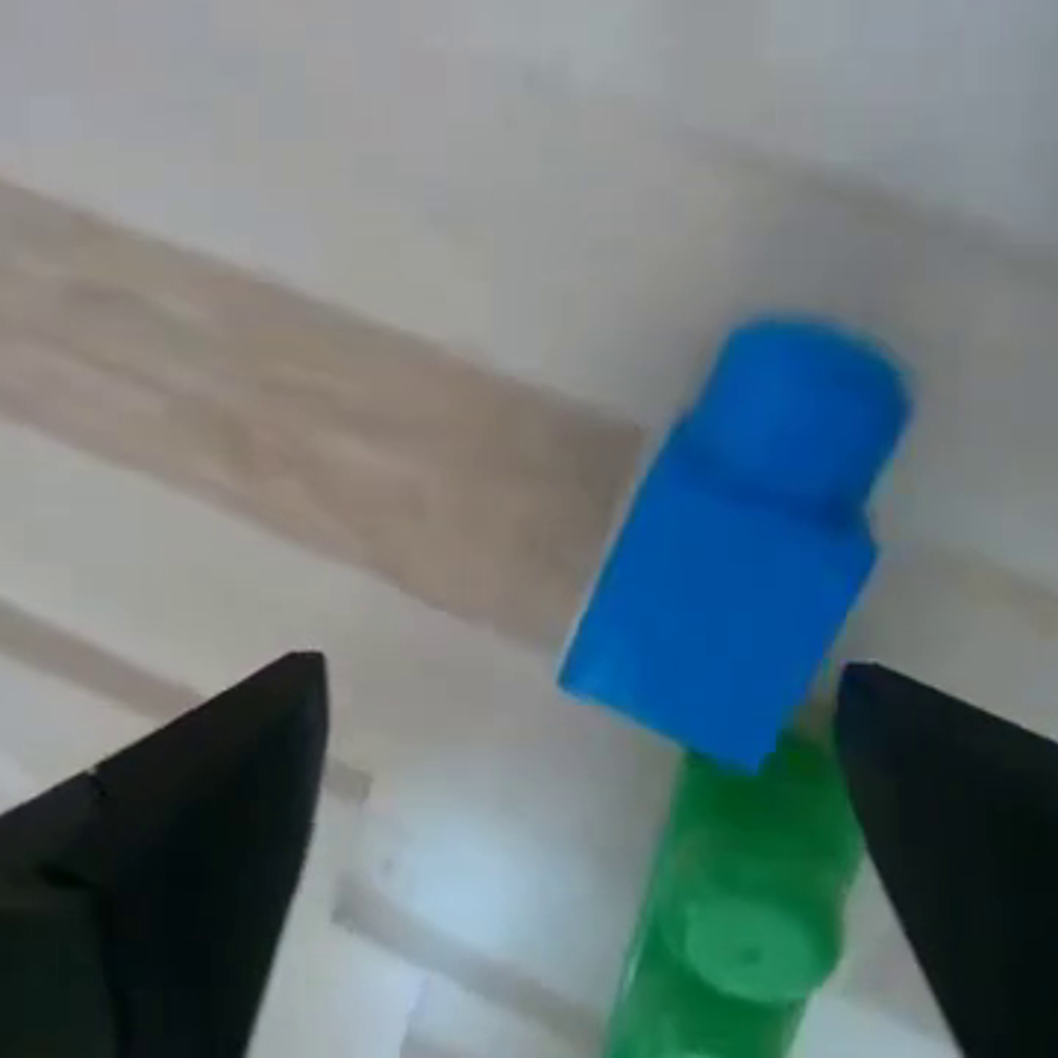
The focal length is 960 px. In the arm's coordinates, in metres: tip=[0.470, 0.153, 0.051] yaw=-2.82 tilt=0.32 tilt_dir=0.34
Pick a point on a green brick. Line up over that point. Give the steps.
Green brick: at (733, 941)
Spot straight below the gripper: (631, 601)
Error right in the picture ≈ 0.019 m
Error up in the picture ≈ -0.051 m
Picture right, in the arm's axes = (cos(yaw), sin(yaw)) = (cos(-2.82), sin(-2.82)) = (-0.949, -0.316)
Picture up, in the arm's axes = (-sin(yaw), cos(yaw)) = (0.316, -0.949)
Move = error right · picture right + error up · picture up = 0.019 · (-0.949, -0.316) + (-0.051) · (0.316, -0.949) = (-0.034, 0.042) m
New position = tip + move = (0.470, 0.153) + (-0.034, 0.042) = (0.436, 0.195) m
Distance to move = √((-0.034)² + 0.042²) = 0.054 m
Already lined up (within 0.02 m)? 0.054 ≥ 0.02, so no
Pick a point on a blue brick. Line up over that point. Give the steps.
Blue brick: at (736, 559)
Spot straight below the gripper: (631, 601)
Error right in the picture ≈ 0.013 m
Error up in the picture ≈ 0.008 m
Picture right, in the arm's axes = (cos(yaw), sin(yaw)) = (cos(-2.82), sin(-2.82)) = (-0.949, -0.316)
Picture up, in the arm's axes = (-sin(yaw), cos(yaw)) = (0.316, -0.949)
Move = error right · picture right + error up · picture up = 0.013 · (-0.949, -0.316) + 0.008 · (0.316, -0.949) = (-0.010, -0.012) m
New position = tip + move = (0.470, 0.153) + (-0.010, -0.012) = (0.460, 0.141) m
Distance to move = √((-0.010)² + (-0.012)²) = 0.016 m
Already lined up (within 0.02 m)? 0.016 < 0.02, so yes
